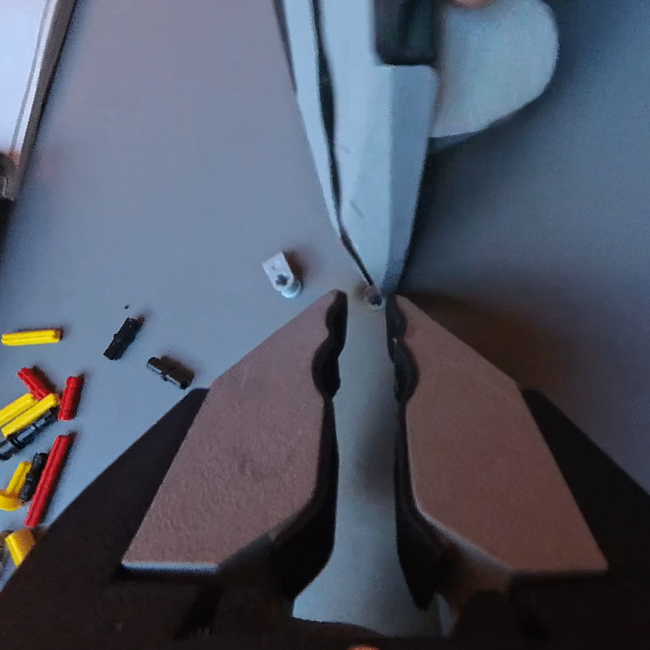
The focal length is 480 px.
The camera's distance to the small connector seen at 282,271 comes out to sixteen centimetres.
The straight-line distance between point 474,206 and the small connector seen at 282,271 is seven centimetres.
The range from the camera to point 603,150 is fifteen centimetres.
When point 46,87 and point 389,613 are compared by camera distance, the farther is point 46,87.
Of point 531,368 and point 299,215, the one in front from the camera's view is point 531,368.
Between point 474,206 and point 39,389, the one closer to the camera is point 474,206.
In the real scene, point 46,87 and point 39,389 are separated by thirteen centimetres, point to point.
